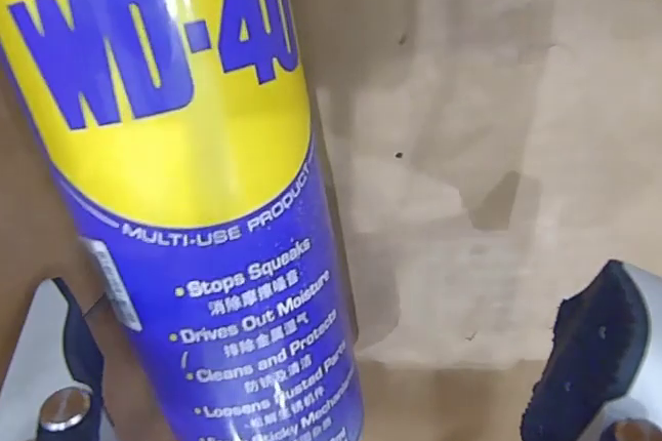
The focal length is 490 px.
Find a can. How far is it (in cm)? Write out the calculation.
Position in the image: (170, 144)
Edge pixels: (40, 139), (307, 86)
Apparent span = √((307 − 40)² + (139 − 86)²) = 272 px
Actual span ≈ 5.6 cm
Distance from the camera = focal length × actual span ÷ apparent span = 490 × 5.6 ÷ 272 = 10.1 cm
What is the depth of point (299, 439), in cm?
13.6
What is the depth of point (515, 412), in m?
0.194
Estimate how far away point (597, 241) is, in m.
0.153
